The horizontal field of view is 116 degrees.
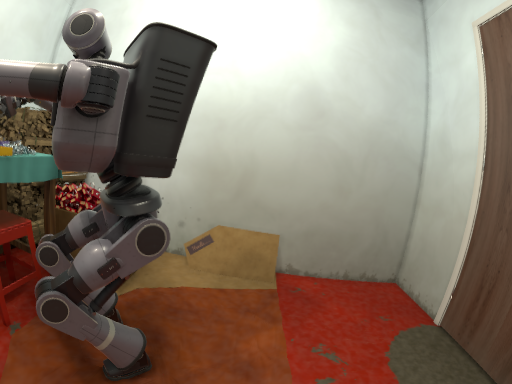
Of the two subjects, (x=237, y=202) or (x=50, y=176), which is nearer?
(x=50, y=176)

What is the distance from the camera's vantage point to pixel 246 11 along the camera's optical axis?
1.659 metres

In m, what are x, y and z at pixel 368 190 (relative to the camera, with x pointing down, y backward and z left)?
(-0.011, -1.778, -0.852)

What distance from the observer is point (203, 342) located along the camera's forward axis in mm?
961

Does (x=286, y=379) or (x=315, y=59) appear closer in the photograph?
(x=286, y=379)

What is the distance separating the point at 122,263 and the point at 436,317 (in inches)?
69.30

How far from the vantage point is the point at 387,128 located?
67.72 inches

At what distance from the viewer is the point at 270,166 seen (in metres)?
1.789

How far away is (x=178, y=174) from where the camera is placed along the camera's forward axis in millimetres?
1821

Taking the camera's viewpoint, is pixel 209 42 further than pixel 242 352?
No

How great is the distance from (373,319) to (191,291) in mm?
1119

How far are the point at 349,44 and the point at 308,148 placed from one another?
93.1cm

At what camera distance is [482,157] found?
1.048 metres

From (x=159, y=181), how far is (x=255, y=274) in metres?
0.995

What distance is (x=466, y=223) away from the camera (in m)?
1.152

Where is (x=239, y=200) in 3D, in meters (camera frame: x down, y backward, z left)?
(0.062, -1.824, 0.120)

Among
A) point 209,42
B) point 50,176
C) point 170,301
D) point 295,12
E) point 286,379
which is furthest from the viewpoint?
point 295,12

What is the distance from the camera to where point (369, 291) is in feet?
5.489

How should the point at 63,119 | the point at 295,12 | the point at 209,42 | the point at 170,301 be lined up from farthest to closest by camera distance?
the point at 295,12 → the point at 170,301 → the point at 209,42 → the point at 63,119

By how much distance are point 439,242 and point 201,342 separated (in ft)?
5.244

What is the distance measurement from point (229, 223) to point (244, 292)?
0.546m

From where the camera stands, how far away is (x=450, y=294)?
114.1 cm

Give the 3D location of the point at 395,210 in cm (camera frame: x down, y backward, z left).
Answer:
(14.7, -178.5, -110.6)
